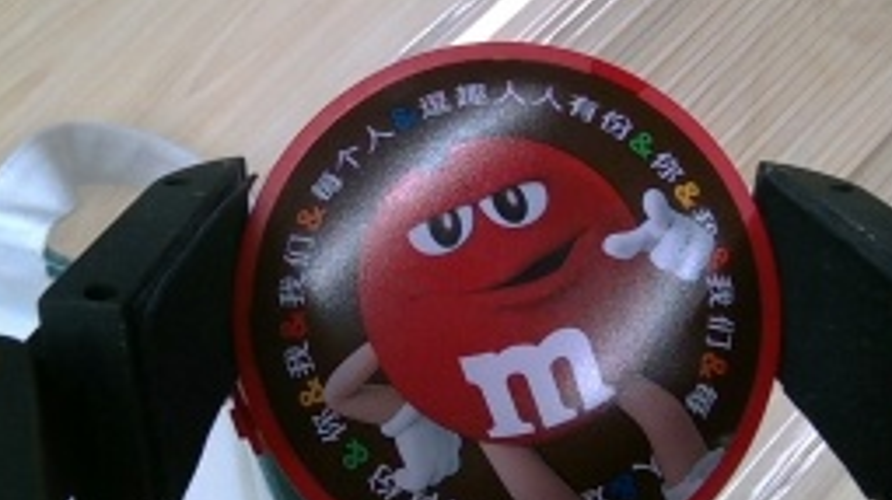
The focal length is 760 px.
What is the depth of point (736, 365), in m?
0.08
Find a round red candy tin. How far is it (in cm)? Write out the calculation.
Position in the image: (508, 319)
Opposite edges: (241, 295), (778, 336)
Span in the image = √((778 − 241)² + (336 − 295)²) = 539 px
Actual span ≈ 5.9 cm
Depth = focal length × actual span ÷ span in the image = 760 × 5.9 ÷ 539 = 8.3 cm
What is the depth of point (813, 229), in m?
0.08
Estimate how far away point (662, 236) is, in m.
0.08
